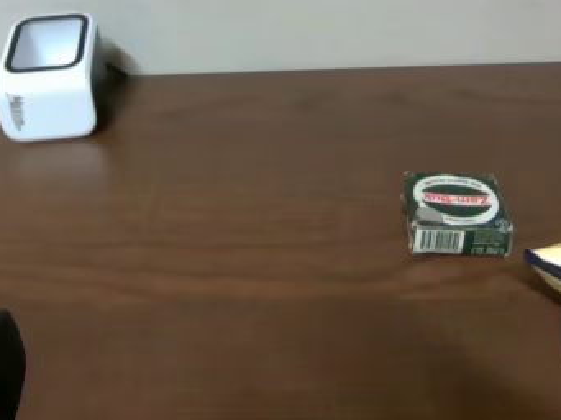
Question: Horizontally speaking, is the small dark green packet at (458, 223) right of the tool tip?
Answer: Yes

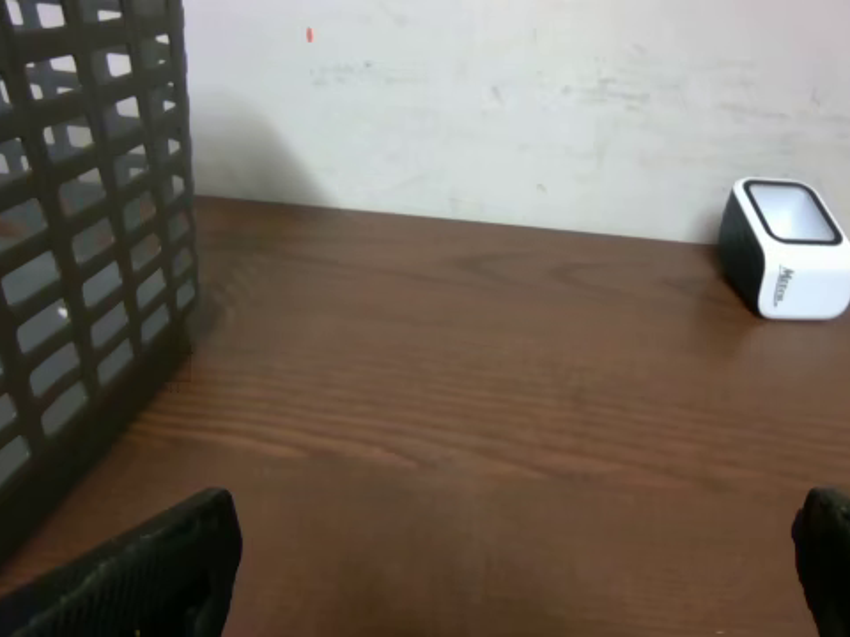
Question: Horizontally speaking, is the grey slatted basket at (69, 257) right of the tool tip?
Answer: No

